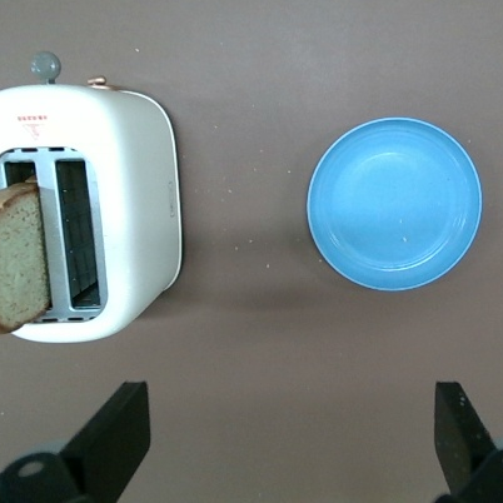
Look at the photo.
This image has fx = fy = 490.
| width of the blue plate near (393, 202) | 197mm |
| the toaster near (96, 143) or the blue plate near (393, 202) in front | the toaster |
